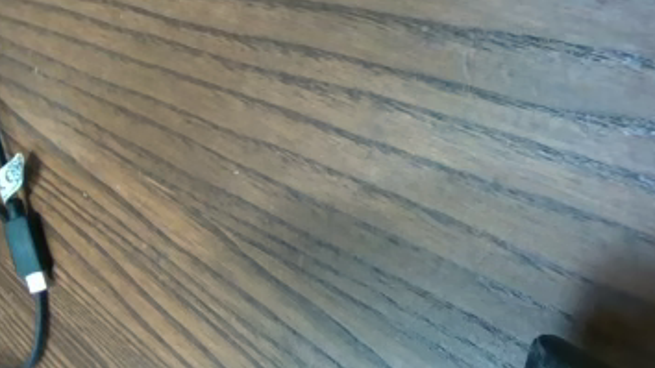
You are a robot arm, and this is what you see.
1. The spot at pixel column 269, row 71 and the spot at pixel column 607, row 239: which is further from the camera? Answer in a sentence.
Of the pair the spot at pixel column 269, row 71 and the spot at pixel column 607, row 239, the one farther out is the spot at pixel column 269, row 71.
2. The spot at pixel column 30, row 37 and the spot at pixel column 291, row 311: which is further from the camera? Answer in a sentence.
Of the pair the spot at pixel column 30, row 37 and the spot at pixel column 291, row 311, the one farther out is the spot at pixel column 30, row 37.
3. The spot at pixel column 570, row 224 and the spot at pixel column 211, row 246: which is further from the camera? Answer in a sentence.
Of the pair the spot at pixel column 570, row 224 and the spot at pixel column 211, row 246, the one farther out is the spot at pixel column 211, row 246.
